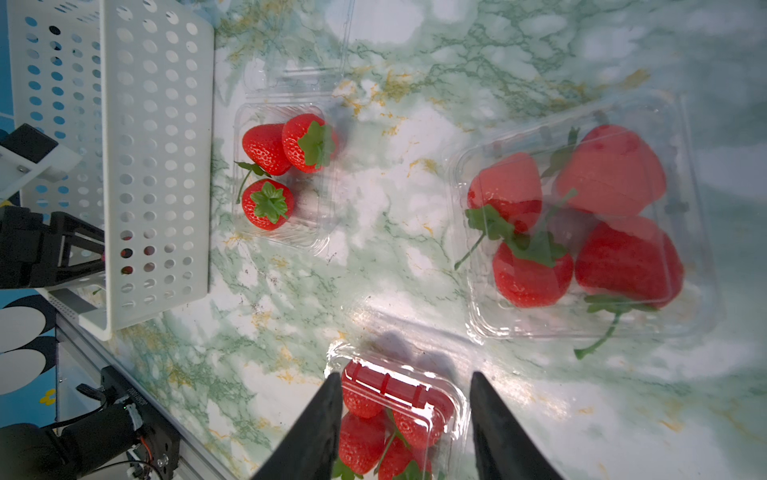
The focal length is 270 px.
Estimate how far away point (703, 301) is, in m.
0.14
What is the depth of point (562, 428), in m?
0.16
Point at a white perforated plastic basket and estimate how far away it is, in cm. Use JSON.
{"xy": [113, 64], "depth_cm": 19.1}
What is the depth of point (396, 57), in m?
0.19
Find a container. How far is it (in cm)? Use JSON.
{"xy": [613, 172], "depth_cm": 12.1}
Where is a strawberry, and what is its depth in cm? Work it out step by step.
Location: (267, 197)
Opposite edges: (253, 224), (280, 183)
Span in pixels = √((280 - 253)² + (224 - 183)²) = 49 px
Actual span ≈ 3.9 cm
Distance = focal length × actual span / span in pixels = 270 × 3.9 / 49 = 21.5 cm
